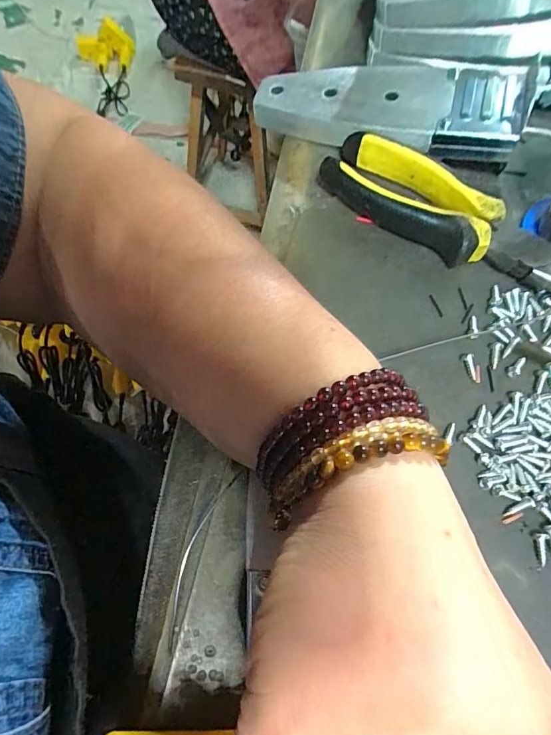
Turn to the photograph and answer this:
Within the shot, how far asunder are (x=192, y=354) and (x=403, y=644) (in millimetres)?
100

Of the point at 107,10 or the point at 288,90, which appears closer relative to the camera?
the point at 288,90

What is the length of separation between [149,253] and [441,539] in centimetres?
13.3

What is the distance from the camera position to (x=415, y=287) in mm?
246

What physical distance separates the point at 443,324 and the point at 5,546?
22.7 centimetres

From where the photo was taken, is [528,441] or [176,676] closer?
[176,676]

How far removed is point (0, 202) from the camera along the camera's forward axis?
0.18 m

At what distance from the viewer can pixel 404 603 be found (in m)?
0.08

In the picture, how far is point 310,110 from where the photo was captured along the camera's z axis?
0.29m

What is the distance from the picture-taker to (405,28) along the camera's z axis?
1.042 ft

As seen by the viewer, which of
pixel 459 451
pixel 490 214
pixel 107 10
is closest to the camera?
pixel 459 451

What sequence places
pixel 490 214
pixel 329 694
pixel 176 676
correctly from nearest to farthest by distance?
pixel 329 694 → pixel 176 676 → pixel 490 214

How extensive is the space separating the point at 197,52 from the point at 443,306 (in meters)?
0.80

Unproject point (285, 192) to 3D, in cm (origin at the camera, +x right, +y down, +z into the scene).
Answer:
(0.5, -10.2, 27.7)

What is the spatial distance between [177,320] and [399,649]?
0.11 m

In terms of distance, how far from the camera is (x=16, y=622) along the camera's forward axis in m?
0.13

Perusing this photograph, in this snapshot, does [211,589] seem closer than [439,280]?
Yes

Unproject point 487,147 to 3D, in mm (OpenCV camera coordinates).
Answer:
(125, -123, 272)

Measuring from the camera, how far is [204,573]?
16.3cm

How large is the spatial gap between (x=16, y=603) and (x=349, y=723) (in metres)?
0.13

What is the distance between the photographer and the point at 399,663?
0.229ft

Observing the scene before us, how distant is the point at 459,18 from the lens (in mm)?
302

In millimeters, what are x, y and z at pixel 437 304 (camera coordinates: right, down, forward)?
(89, -30, 239)
